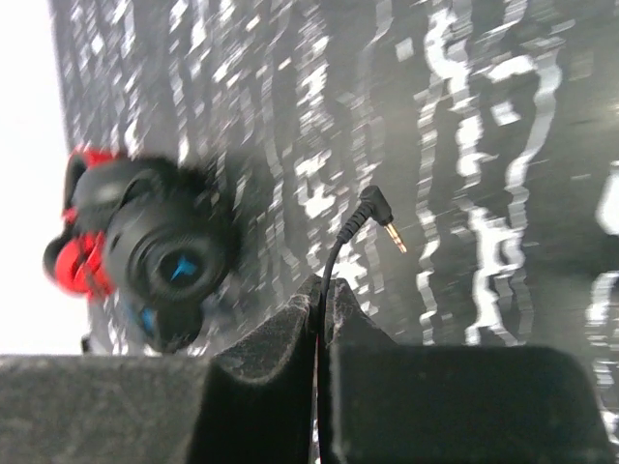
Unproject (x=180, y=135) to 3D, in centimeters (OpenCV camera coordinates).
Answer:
(-12.6, -9.5, 42.6)

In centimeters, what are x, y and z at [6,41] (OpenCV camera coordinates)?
(-44.3, -28.0, 65.4)

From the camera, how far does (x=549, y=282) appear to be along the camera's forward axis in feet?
0.615

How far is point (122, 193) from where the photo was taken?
338mm

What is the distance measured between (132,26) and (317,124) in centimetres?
30.4

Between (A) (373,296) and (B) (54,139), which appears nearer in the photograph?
(A) (373,296)

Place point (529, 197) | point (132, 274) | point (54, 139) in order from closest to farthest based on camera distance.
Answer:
1. point (529, 197)
2. point (132, 274)
3. point (54, 139)

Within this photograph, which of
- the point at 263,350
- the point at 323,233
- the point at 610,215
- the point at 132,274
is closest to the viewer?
the point at 263,350

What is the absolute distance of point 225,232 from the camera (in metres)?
0.358

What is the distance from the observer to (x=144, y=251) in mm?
321

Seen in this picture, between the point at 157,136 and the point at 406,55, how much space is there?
320 millimetres

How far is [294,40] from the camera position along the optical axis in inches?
11.36

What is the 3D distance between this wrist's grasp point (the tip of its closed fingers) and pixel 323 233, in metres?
0.149

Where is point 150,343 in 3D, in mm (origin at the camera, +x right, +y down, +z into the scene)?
(-146, 103, 399)

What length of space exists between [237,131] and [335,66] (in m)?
0.118

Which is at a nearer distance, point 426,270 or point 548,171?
point 548,171

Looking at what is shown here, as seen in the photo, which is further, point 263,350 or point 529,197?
point 529,197

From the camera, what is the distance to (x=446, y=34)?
208 millimetres

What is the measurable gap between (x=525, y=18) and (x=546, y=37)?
13 millimetres

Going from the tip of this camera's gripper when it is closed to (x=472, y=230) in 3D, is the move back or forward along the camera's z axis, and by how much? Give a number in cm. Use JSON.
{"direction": "forward", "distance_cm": 6.4}

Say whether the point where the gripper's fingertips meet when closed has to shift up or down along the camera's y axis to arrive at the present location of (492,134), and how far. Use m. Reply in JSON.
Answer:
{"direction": "up", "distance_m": 0.067}

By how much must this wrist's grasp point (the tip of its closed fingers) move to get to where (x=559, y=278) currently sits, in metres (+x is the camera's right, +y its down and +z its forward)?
(0.111, 0.003, 0.035)

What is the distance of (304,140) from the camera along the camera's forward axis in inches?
11.69

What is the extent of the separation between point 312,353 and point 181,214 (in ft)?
0.814

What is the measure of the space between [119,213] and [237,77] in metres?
0.141

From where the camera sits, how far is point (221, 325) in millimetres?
422

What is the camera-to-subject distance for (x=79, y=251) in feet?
1.632
